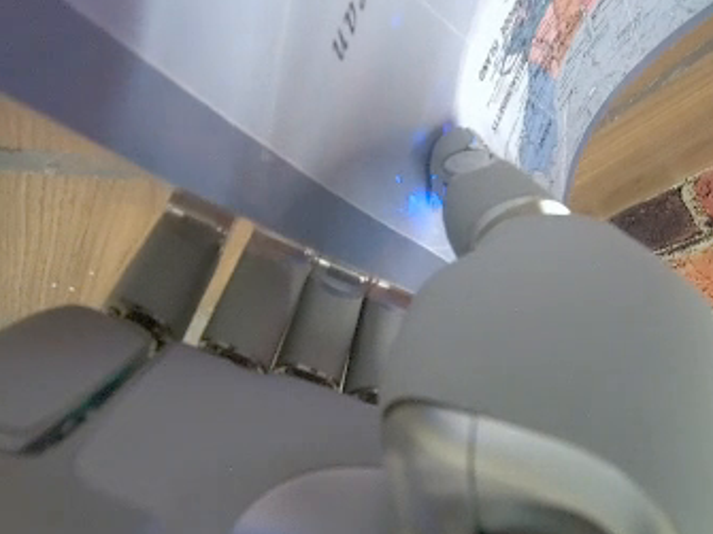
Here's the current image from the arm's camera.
Let me know the depth of pixel <84, 181>. (in centimeters) No need to be exact. Leave out the unit.
Answer:
24
how far away is pixel <75, 158> from the camera in this shot
(in centimeters) No need to be exact. Leave out the unit.
Answer:
22
Assess if pixel <43, 277> is at a larger distance from the camera than pixel <50, 209>. True or false?
Answer:
True
Please report the distance between the lens and pixel <686, 47>. (in centimeters) No need to be exact. Leave out the unit.
Answer:
28
the depth at pixel <98, 186> (centimeters)? No need to be exact. Leave out the unit.
Answer:
25
